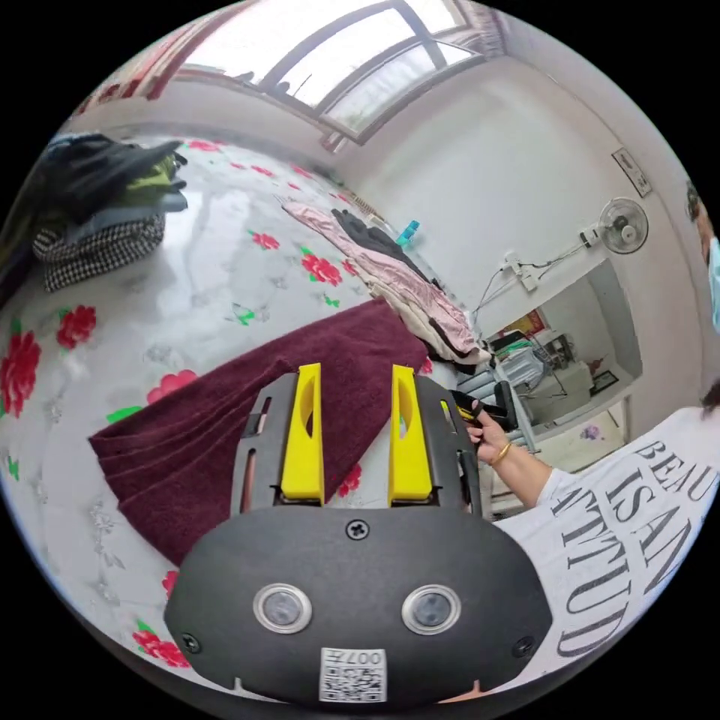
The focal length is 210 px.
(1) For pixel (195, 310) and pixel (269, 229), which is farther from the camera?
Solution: Pixel (269, 229)
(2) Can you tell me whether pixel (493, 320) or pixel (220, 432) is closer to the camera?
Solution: Pixel (220, 432)
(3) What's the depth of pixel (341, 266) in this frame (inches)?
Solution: Approximately 25.7 in
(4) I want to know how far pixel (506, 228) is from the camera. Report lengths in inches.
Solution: Approximately 44.0 in
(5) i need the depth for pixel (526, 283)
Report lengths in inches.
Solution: Approximately 47.3 in
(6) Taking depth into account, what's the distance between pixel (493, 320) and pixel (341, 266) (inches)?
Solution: Approximately 53.8 in
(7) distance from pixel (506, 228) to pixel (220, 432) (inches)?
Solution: Approximately 73.7 in
